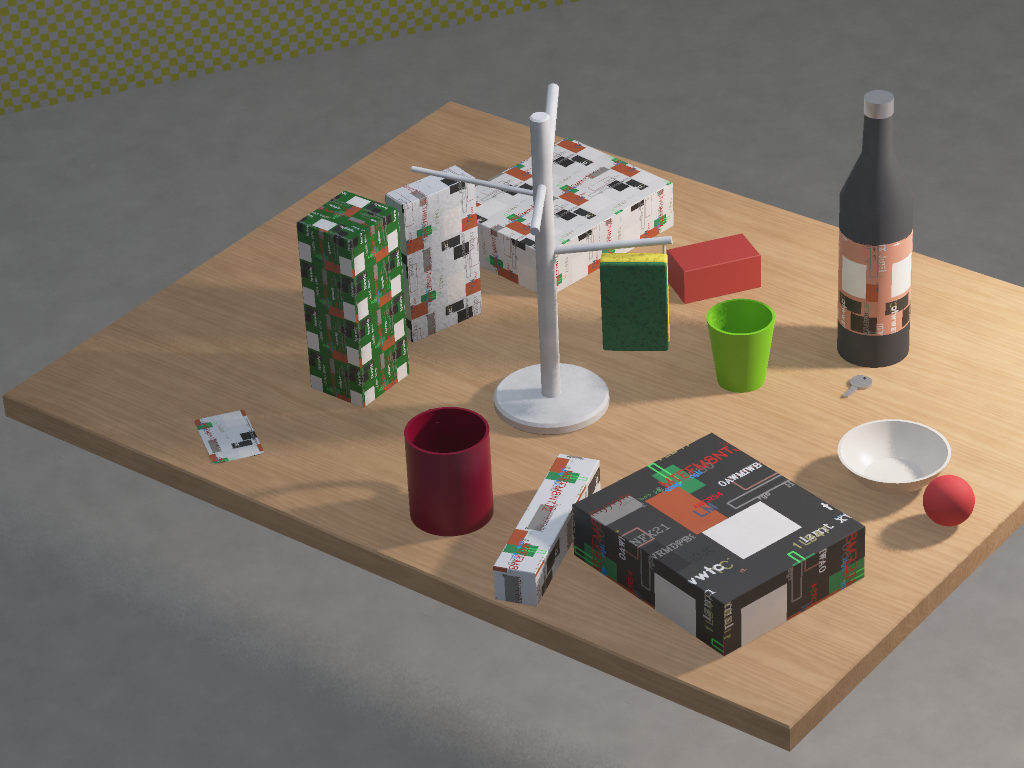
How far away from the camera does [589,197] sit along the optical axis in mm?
3612

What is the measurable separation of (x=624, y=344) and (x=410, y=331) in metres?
0.29

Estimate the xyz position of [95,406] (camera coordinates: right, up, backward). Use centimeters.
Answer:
(-43.7, -2.4, -340.3)

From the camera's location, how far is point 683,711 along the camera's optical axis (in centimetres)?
424.1

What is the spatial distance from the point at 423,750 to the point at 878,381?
106.7 cm

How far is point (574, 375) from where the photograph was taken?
3389mm

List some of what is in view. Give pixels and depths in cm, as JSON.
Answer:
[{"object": "bowl", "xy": [894, 455], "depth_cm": 325.7}, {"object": "box", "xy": [544, 531], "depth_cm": 311.5}]

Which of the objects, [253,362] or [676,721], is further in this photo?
[676,721]

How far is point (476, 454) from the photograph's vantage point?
10.313ft

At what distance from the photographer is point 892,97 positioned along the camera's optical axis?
128.65 inches

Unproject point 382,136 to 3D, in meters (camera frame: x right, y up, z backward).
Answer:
(-0.223, 0.425, -5.575)

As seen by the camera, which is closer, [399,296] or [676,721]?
[399,296]

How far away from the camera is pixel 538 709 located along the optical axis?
13.965 feet

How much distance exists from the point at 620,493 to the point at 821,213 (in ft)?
7.35

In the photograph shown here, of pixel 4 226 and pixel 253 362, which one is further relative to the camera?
pixel 4 226

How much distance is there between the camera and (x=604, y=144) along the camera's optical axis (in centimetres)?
551.9

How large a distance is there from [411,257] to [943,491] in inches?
25.38

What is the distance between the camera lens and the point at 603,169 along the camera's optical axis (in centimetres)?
366.4
